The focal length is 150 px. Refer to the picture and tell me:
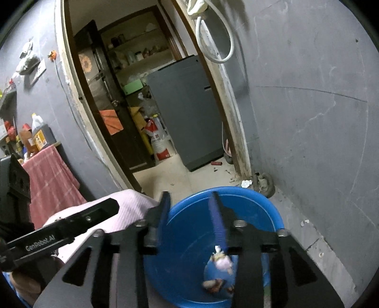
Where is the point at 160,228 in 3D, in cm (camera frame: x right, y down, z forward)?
(-1.6, 4.2, 7.8)

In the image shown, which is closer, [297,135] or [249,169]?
[297,135]

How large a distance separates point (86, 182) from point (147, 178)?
0.761 m

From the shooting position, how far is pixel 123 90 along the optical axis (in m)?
1.501

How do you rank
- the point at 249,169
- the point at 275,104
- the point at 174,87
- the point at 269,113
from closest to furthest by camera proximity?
the point at 275,104 < the point at 269,113 < the point at 249,169 < the point at 174,87

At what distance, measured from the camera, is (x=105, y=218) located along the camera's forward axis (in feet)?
0.394

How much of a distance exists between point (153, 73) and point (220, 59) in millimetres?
504

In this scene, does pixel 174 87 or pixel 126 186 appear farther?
pixel 174 87

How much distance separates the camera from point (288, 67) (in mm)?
322

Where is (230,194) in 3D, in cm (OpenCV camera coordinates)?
(9.6, 8.2, 31.3)

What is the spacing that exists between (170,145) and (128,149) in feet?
1.614

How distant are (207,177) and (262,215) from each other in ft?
2.764

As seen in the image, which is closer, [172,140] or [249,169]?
[249,169]

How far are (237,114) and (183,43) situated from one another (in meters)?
1.313

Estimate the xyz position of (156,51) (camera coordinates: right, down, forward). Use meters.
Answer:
(-0.410, -1.389, 1.503)

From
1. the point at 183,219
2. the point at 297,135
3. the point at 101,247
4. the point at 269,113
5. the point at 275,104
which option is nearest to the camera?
the point at 101,247

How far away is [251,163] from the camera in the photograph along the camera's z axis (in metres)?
0.846

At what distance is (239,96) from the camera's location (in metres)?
0.660

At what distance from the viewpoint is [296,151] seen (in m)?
0.472

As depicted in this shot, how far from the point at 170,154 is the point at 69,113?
121.8cm

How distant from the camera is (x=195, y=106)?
1.020 metres

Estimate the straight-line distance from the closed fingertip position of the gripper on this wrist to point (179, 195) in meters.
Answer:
0.936

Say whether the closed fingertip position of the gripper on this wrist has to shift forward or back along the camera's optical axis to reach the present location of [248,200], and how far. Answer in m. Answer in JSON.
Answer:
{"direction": "forward", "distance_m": 0.152}

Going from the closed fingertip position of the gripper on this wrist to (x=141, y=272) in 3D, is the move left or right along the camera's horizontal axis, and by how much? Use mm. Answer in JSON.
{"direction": "left", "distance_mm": 21}

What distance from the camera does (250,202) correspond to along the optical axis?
0.906ft

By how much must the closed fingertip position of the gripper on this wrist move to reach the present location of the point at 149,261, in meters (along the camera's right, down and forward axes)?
(-0.076, 0.164, 0.094)

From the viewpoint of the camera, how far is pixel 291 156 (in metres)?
0.518
